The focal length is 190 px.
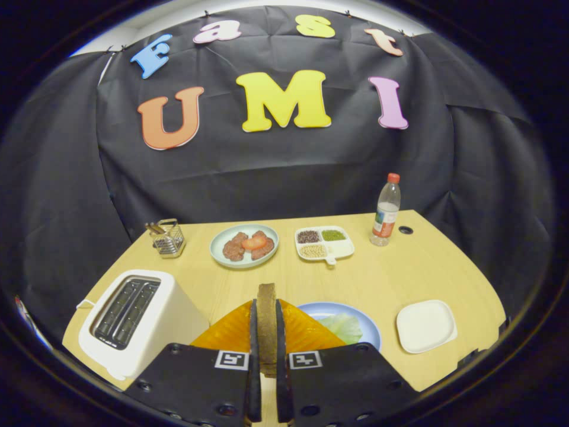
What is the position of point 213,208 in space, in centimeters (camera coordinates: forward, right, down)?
(79.6, -30.9, -2.6)

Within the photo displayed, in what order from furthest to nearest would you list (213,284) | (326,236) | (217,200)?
(217,200) > (326,236) > (213,284)

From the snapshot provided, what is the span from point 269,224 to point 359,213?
450 mm

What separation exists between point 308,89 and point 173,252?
84.3 cm

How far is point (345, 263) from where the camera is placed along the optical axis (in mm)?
467

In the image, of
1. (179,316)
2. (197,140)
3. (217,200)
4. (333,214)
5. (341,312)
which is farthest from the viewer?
(333,214)

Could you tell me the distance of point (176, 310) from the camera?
0.615ft

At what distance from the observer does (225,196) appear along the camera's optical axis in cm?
78.0

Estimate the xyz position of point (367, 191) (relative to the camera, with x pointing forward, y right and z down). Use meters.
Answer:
(0.818, 0.381, -0.115)

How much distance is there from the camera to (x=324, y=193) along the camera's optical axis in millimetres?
810

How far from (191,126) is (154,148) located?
19.8cm

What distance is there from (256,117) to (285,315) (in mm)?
764

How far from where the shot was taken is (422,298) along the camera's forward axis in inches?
12.05

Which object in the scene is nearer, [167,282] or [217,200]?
[167,282]

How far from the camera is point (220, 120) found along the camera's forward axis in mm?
650

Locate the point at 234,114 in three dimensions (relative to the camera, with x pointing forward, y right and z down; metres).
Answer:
(0.647, -0.193, -0.454)

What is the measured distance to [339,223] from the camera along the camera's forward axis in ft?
2.21

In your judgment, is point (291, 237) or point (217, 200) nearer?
point (291, 237)

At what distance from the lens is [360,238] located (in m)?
0.57

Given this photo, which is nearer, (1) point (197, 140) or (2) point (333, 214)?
(1) point (197, 140)

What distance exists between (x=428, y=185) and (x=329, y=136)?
0.61m

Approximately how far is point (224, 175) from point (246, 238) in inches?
13.40

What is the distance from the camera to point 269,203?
2.667 ft
